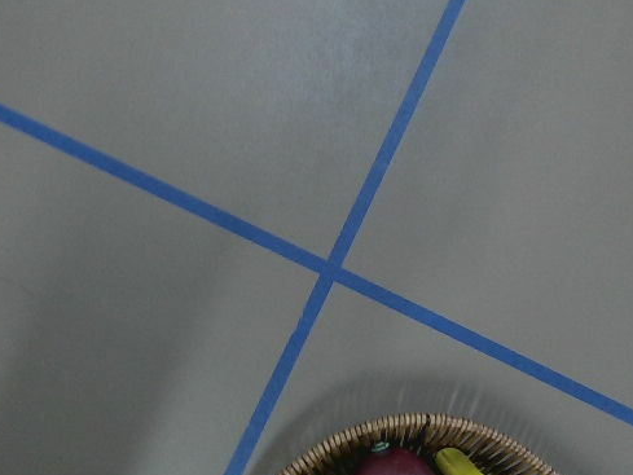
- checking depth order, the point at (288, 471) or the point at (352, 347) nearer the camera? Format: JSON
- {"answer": "point at (288, 471)"}
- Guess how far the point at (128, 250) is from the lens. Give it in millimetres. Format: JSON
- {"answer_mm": 354}
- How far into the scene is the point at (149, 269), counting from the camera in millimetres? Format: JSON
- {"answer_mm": 355}
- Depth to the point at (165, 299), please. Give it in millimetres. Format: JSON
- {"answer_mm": 354}
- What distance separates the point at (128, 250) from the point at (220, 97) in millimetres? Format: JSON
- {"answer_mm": 110}
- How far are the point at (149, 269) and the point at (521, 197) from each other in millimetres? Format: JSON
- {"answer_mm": 244}
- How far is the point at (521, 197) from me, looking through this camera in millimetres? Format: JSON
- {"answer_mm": 399}
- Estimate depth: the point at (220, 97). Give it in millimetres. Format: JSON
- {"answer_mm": 374}
